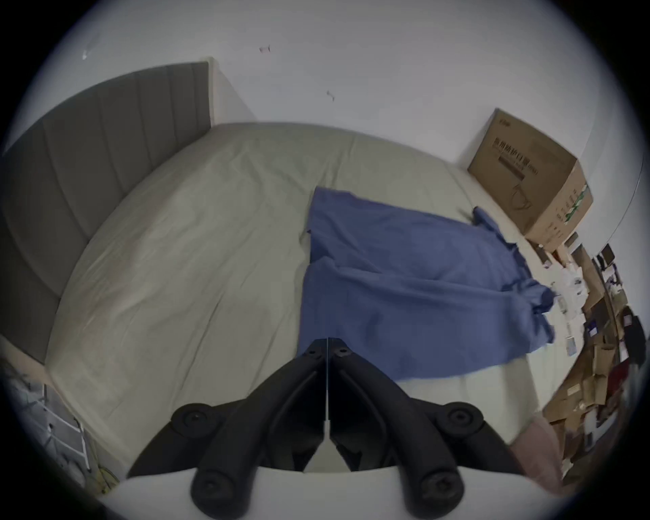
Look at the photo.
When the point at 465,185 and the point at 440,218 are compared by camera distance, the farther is the point at 465,185.
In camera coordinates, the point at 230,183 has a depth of 33.0 centimetres.
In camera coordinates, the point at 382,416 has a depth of 4.9 centimetres.
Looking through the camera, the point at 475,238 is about 38.3 centimetres away.
